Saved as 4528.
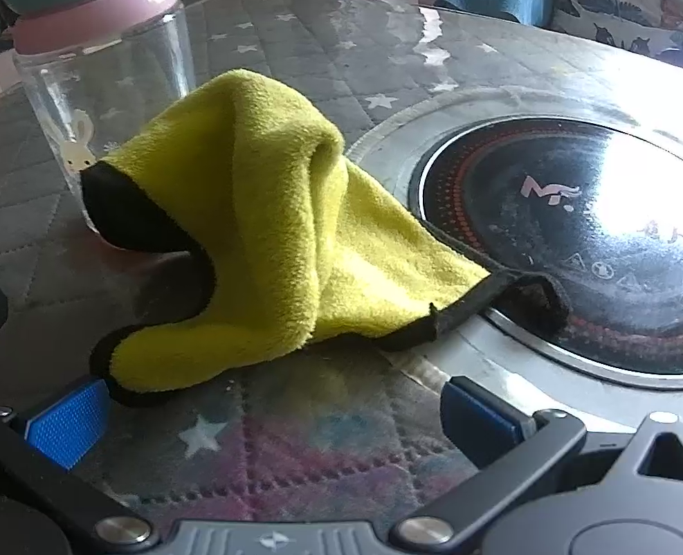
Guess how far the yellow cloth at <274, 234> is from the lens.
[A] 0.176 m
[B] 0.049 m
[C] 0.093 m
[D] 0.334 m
[A] 0.176 m
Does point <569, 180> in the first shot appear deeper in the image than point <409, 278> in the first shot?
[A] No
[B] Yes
[B] Yes
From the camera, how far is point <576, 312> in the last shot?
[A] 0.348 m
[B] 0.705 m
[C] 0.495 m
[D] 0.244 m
[D] 0.244 m
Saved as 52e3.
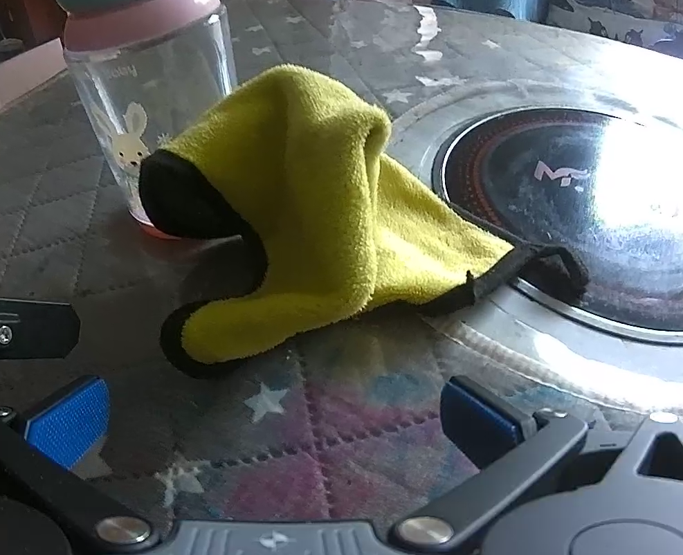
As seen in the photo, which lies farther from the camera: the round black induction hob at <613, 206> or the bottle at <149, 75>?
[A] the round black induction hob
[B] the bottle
[A] the round black induction hob
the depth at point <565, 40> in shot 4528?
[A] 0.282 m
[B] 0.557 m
[B] 0.557 m
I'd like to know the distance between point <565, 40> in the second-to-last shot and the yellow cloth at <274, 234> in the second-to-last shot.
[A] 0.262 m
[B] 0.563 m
[B] 0.563 m
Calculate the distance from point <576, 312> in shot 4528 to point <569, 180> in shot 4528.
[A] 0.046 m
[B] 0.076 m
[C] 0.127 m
[C] 0.127 m
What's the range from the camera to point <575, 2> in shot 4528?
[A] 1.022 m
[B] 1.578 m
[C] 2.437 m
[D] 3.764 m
[B] 1.578 m
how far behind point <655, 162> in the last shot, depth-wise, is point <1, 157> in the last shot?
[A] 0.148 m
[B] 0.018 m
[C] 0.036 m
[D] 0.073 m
[D] 0.073 m
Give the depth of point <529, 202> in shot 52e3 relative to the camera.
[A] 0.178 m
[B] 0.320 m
[B] 0.320 m
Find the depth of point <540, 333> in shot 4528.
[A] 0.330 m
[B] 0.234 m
[B] 0.234 m
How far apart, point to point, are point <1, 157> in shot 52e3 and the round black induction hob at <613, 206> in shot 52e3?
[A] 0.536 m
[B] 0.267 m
[A] 0.536 m
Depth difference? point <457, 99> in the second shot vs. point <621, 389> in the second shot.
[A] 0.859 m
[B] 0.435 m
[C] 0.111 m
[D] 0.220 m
[D] 0.220 m
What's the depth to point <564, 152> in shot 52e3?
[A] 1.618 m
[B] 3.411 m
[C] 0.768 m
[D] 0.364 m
[D] 0.364 m
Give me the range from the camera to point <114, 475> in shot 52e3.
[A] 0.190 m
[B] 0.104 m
[A] 0.190 m
